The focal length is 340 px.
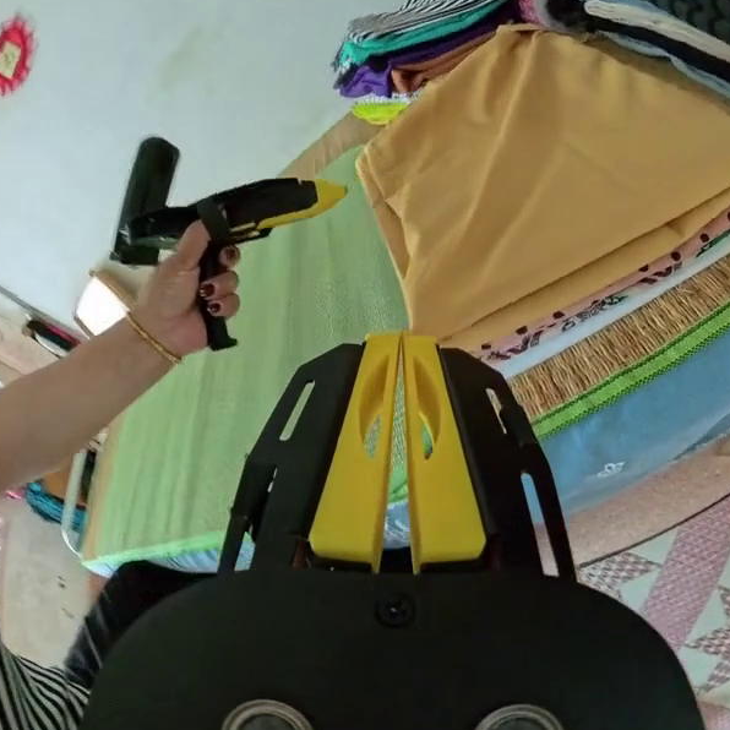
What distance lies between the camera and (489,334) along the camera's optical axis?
238 mm

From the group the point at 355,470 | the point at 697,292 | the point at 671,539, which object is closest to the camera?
the point at 355,470

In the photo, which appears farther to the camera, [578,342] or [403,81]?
[403,81]

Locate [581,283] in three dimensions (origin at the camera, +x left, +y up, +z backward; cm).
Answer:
(-15.1, 5.6, -20.6)

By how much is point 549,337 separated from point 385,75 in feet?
1.857

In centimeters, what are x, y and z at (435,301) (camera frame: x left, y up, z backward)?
(-5.4, 4.9, -25.9)

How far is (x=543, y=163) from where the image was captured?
9.41 inches

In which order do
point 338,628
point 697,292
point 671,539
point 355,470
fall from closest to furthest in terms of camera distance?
point 338,628, point 355,470, point 697,292, point 671,539

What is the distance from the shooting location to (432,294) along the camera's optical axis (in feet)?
0.859

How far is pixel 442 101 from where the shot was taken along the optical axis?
356mm

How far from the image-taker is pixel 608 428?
0.219m

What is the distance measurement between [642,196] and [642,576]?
0.729 m

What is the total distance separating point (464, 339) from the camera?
9.74 inches

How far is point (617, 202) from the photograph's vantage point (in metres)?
0.196

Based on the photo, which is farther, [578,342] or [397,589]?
[578,342]

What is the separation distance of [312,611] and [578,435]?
248mm

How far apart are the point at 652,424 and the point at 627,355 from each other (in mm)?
63

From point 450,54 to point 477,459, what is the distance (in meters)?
0.654

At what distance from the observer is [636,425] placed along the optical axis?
21.2 centimetres

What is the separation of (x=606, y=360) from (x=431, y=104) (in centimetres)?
37.9

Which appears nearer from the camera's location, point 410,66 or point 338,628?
point 338,628

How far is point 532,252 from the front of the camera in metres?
0.227

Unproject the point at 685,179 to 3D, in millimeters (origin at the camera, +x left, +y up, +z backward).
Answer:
(-234, 135, -159)
